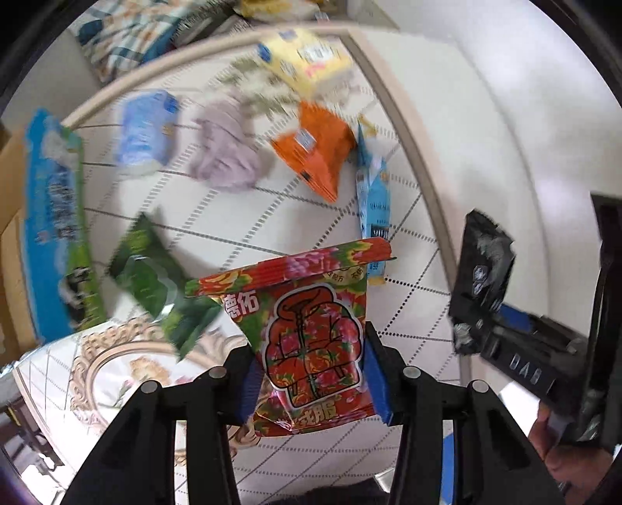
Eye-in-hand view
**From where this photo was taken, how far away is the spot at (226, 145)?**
18.4 centimeters

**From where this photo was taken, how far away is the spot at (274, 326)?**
9.4 centimeters

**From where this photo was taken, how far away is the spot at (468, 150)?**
22.6 centimeters

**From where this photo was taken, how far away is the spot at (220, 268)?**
18.6 centimeters

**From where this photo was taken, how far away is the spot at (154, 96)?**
13.6 centimeters

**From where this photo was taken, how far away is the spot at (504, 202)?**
23.8 centimeters

